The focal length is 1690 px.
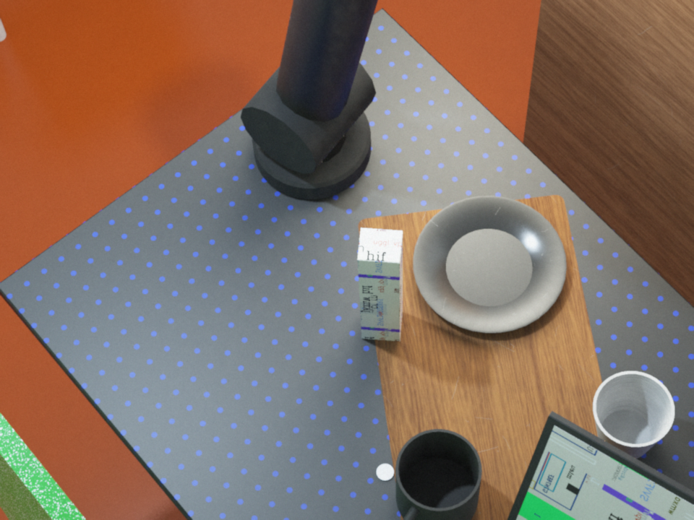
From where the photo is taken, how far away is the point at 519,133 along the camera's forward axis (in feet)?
9.66

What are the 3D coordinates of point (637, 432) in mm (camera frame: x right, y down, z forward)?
(320, 191, 1863)

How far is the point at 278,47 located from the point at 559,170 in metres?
0.58

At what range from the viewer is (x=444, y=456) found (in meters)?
1.85

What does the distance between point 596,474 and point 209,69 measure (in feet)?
5.08

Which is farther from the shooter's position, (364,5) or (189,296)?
(189,296)

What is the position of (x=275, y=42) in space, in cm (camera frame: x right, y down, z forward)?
(-12.9, -39.1, 304.2)

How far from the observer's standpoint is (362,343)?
192.6 cm

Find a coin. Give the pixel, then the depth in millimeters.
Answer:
[384,472], 1854 millimeters

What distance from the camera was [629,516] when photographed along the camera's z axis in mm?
1671

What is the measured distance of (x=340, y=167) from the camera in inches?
78.29

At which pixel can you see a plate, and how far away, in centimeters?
(489, 264), 196.0 centimeters

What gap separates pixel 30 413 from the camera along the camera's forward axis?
2738 millimetres

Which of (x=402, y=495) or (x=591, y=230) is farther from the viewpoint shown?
(x=591, y=230)

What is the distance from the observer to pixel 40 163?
2.94m

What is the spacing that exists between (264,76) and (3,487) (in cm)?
136.1

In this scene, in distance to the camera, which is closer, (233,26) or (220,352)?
(220,352)

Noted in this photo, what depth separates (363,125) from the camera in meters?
2.01

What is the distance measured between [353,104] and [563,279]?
0.31m
